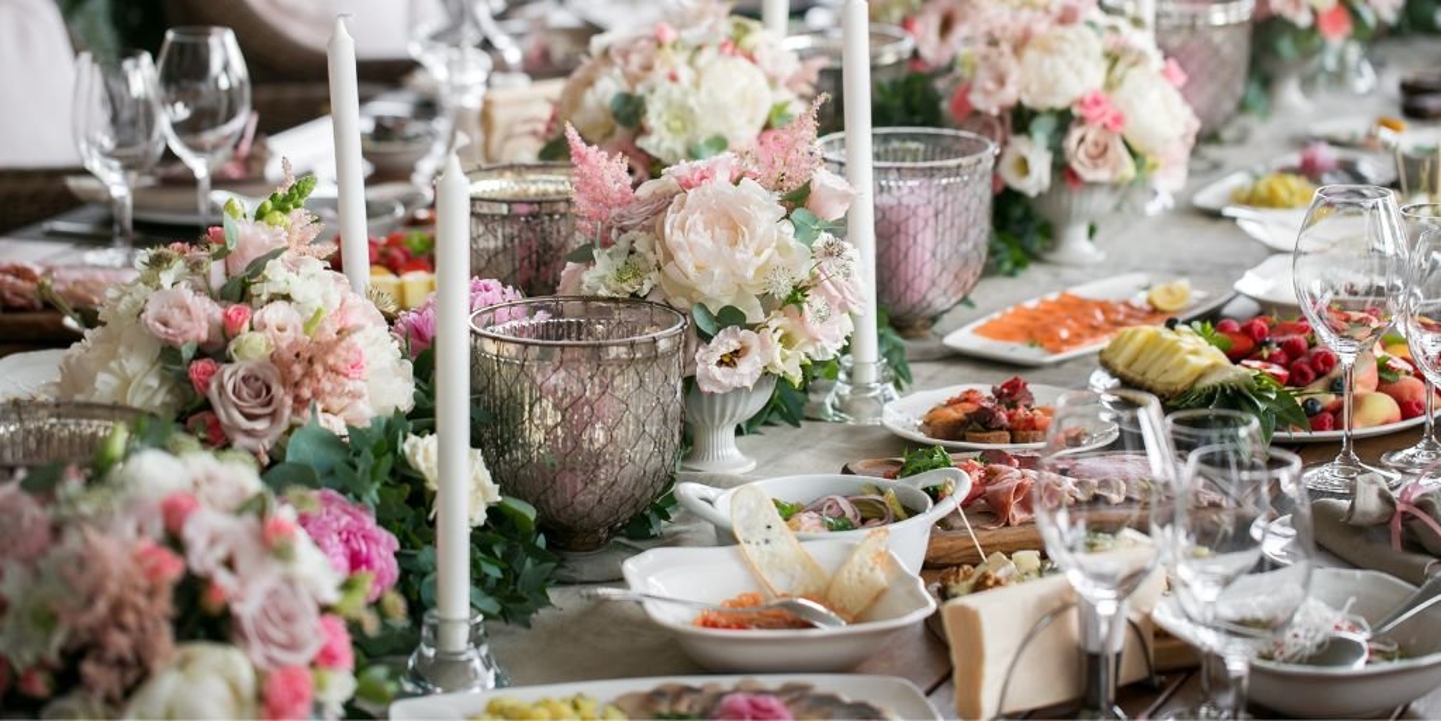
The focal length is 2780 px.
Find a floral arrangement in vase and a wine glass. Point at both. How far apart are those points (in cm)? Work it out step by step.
Floral arrangement in vase: pixel (242, 337), depth: about 166.8 cm
Wine glass: pixel (1347, 295), depth: about 187.3 cm
Difference across the image: about 71.0 cm
Depth difference = 187.3 - 166.8 = 20.5 cm
Total distance = sqrt(difference across the image^2 + depth difference^2) = sqrt(71.0^2 + 20.5^2) = 73.9 cm
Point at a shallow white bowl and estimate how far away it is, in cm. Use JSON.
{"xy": [769, 645], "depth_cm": 159.7}
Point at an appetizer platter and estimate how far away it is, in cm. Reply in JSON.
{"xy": [1081, 318], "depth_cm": 235.8}
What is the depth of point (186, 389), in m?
1.697
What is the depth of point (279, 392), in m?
1.660
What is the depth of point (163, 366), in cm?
168.9
